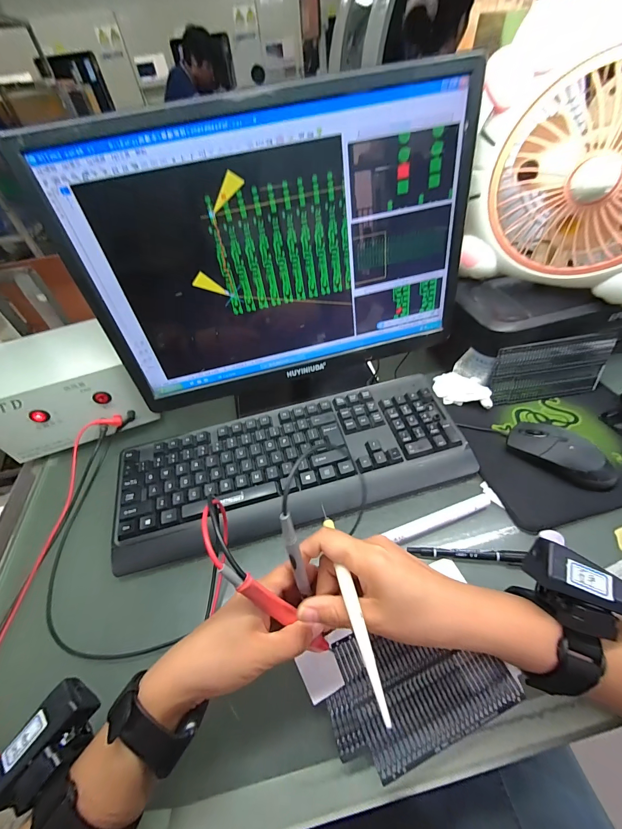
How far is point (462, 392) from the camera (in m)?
0.47
